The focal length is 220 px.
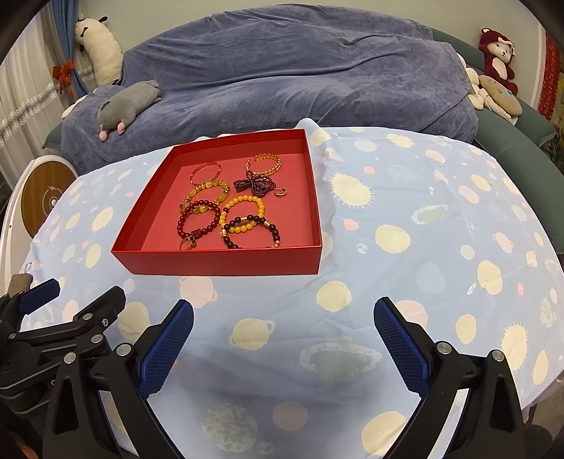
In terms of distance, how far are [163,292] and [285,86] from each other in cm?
93.5

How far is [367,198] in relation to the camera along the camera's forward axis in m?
0.298

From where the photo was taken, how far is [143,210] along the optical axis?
28.1 cm

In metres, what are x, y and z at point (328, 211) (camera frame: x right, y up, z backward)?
(0.058, 0.022, -0.278)

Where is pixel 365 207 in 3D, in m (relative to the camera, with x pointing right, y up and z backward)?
(0.111, 0.030, -0.287)

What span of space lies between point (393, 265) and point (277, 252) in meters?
0.133

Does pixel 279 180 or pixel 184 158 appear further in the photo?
pixel 184 158

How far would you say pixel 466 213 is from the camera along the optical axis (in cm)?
26.6

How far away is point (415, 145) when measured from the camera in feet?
1.311

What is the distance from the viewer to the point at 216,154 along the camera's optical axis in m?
0.381

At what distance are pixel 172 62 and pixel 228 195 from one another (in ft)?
4.405

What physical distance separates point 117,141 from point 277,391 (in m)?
1.197

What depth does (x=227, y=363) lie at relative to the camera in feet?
0.578

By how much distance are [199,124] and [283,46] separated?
26.31 inches

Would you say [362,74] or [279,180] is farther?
[362,74]

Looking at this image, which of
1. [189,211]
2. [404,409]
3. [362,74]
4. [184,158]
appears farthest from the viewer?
[362,74]

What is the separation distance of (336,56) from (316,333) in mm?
1303

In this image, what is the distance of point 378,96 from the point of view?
30.17 inches

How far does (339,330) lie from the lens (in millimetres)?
189

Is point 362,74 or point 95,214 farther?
point 362,74

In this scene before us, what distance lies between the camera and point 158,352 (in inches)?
2.46

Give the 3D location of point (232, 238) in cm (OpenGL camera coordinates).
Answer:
(-6.0, -1.0, -27.1)

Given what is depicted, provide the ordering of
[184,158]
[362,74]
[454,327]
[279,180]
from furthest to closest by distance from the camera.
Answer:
[362,74], [184,158], [279,180], [454,327]
